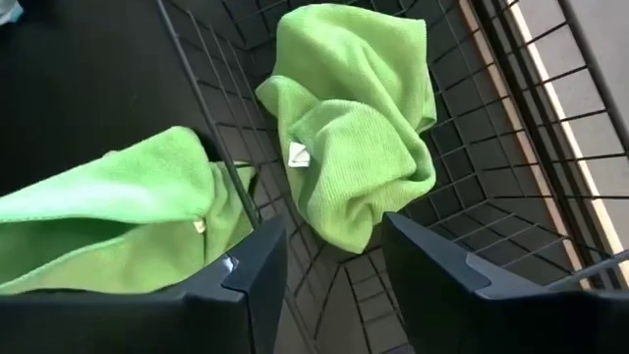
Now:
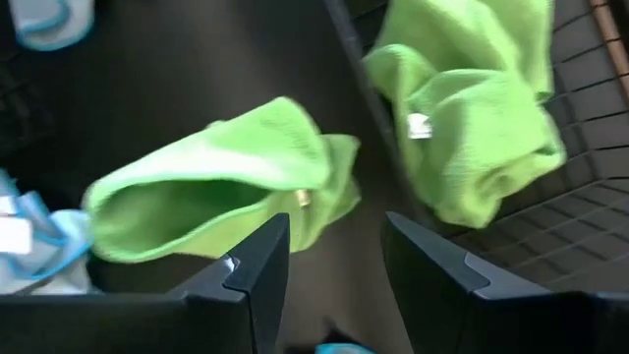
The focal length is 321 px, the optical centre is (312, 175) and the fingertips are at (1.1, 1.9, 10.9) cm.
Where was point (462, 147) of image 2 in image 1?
[321, 178]
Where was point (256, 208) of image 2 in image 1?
[114, 242]
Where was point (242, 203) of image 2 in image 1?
[104, 237]
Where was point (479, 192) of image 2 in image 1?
[349, 219]
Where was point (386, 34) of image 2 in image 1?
[276, 65]
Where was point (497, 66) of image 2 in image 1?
[372, 96]
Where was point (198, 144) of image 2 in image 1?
[80, 176]
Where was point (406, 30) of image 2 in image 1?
[292, 62]
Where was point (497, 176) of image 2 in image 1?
[363, 204]
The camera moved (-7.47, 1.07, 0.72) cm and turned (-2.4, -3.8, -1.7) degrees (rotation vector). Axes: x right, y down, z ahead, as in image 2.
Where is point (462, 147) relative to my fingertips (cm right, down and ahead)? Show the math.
Match in image 1: (321, 178)
Lens distortion: small
Corrected for the turn = (321, 178) rotated by (2.4, 3.8, 1.7) degrees = (342, 165)
Shift in x = 342 - 462 = -120 px
Pixels from centre = 342 - 312 = 30 px
Depth = (focal length × move right - pixels from centre × move ahead) / shift = (321 × (-7.47) - 30 × 0.72) / (-120) = (-2397.87 - 21.6) / (-120) = -2419.47 / (-120) = 20.2 cm
Right of the camera = (x - centre x) × depth / focal length = (462 - 312) × 20.2 / 321 = 9.4 cm
Down from the camera = (y - centre y) × depth / focal length = (147 - 175) × 20.2 / 321 = -1.8 cm
Offset = (right, down, depth) - fingertips = (9.4, -1.8, 20.2) - (1.1, 1.9, 10.9) = (8.3, -3.7, 9.3) cm
Between the fingers? no
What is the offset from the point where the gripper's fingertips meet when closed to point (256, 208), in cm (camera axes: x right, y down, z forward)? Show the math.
Match in image 1: (114, 242)
Lens distortion: small
Corrected for the turn = (114, 242) rotated by (2.4, 3.8, 1.7) degrees = (142, 221)
Shift in x = 142 - 256 = -114 px
Pixels from centre = 142 - 312 = -170 px
Depth = (focal length × move right - pixels from centre × move ahead) / shift = (321 × (-7.47) - (-170) × 0.72) / (-114) = (-2397.87 - (-122.4)) / (-114) = -2275.47 / (-114) = 20.0 cm
Right of the camera = (x - centre x) × depth / focal length = (256 - 312) × 20.0 / 321 = -3.5 cm
Down from the camera = (y - centre y) × depth / focal length = (208 - 175) × 20.0 / 321 = 2.1 cm
Offset = (right, down, depth) - fingertips = (-3.5, 2.1, 20.0) - (1.1, 1.9, 10.9) = (-4.6, 0.2, 9.1) cm
Between the fingers? no
